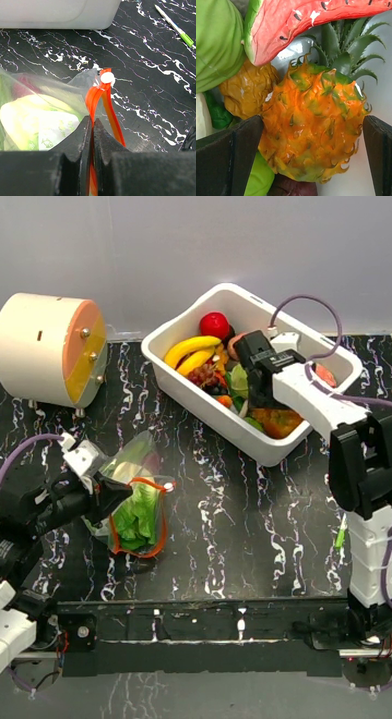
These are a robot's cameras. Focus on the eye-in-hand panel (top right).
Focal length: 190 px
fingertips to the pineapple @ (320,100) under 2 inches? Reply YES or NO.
YES
